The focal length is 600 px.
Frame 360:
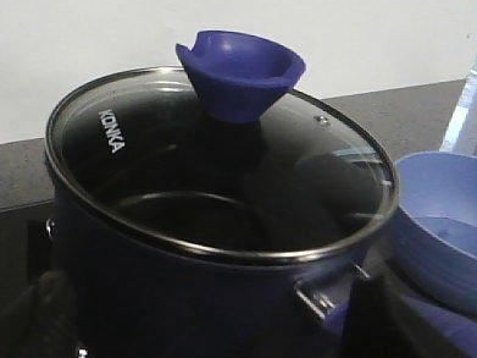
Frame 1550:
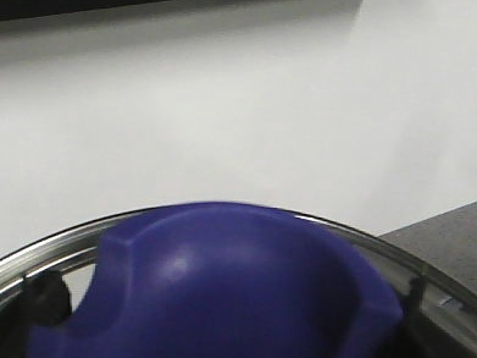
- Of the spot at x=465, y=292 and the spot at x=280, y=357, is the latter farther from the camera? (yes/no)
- No.
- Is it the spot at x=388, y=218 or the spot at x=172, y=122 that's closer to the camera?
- The spot at x=172, y=122.
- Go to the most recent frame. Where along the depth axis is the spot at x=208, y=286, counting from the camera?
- Approx. 0.110 meters.
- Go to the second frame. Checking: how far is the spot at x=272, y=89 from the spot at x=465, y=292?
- Approx. 0.366 meters.
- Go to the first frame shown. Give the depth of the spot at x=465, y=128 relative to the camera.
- Approx. 0.711 meters.
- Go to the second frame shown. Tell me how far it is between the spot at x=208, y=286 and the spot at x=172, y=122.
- Approx. 0.380 meters.
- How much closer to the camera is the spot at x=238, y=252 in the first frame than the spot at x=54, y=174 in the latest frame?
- 0.228 meters.
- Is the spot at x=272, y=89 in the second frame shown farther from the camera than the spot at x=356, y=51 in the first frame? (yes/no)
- No.
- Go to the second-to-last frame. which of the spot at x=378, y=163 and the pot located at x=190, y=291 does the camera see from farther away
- The spot at x=378, y=163.
